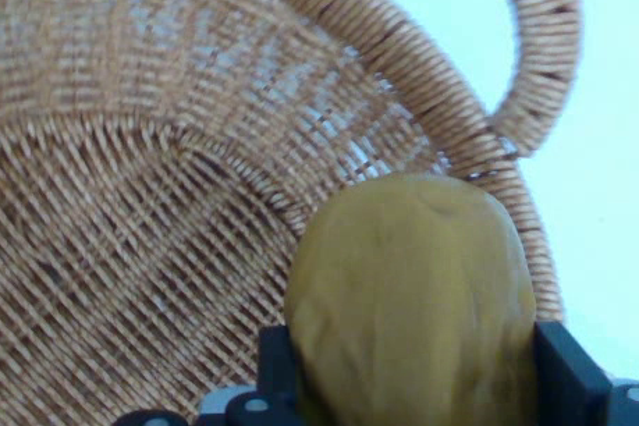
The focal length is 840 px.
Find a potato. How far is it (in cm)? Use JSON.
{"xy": [411, 333], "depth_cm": 16.5}
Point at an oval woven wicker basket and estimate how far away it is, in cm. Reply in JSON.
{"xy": [38, 286], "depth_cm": 29.0}
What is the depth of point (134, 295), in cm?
29.6
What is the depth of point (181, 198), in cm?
30.7
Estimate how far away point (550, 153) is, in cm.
36.4
